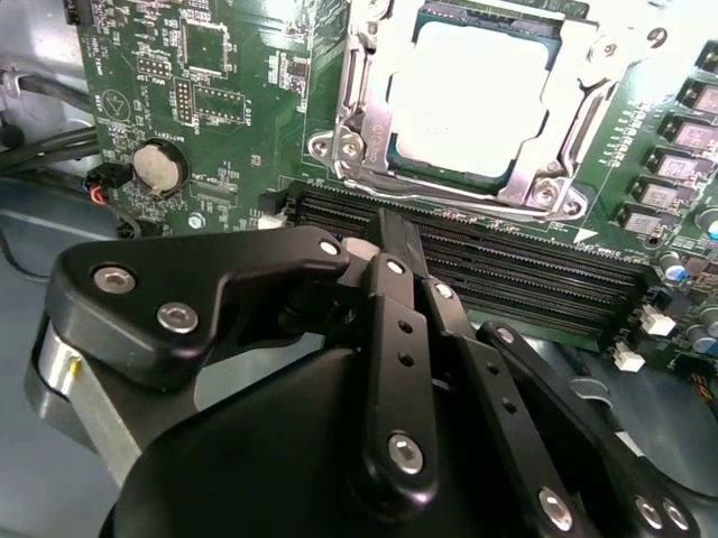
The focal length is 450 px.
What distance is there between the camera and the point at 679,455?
159mm

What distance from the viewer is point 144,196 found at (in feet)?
0.66

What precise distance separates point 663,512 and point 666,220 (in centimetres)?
11.0

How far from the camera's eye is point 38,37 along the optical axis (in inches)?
7.24

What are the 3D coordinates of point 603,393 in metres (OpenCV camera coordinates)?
(0.099, 0.052, 0.178)

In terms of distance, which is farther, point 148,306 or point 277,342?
point 277,342

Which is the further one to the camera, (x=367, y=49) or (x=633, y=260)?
(x=633, y=260)

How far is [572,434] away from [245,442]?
0.239 ft

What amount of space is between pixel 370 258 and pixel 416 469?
0.07m

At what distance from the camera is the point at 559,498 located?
0.07m

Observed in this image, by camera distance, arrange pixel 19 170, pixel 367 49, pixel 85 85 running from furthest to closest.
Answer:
pixel 19 170
pixel 85 85
pixel 367 49

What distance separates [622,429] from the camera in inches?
6.53

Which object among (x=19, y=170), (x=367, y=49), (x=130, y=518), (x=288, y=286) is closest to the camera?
(x=130, y=518)

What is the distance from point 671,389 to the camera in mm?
186

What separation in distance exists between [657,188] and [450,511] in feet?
0.43

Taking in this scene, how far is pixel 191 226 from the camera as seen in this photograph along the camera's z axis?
204 millimetres

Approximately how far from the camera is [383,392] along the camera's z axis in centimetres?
7.3

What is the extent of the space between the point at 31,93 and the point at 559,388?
9.62 inches

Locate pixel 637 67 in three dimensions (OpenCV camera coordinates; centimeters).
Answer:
(8.4, -6.0, 13.2)

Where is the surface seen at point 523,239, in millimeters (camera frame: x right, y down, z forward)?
(64, -10, 171)

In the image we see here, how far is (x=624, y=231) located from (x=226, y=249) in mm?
143

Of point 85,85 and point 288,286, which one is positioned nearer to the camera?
point 288,286

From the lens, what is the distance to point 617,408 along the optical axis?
0.17 m
